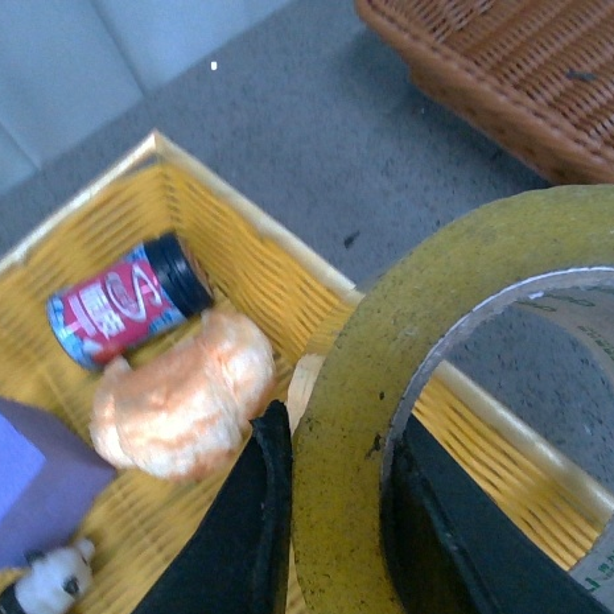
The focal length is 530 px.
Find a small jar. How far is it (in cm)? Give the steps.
Pixel: (151, 291)
Endpoints: (60, 343), (196, 262)
Span in pixels = √((196 - 60)² + (343 - 262)²) = 158 px
True span ≈ 7.9 cm
Distance from the camera = focal length · true span / span in pixels = 530 · 7.9 / 158 = 26.5 cm
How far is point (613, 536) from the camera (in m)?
0.127
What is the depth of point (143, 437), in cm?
22.7
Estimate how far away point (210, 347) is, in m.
0.245
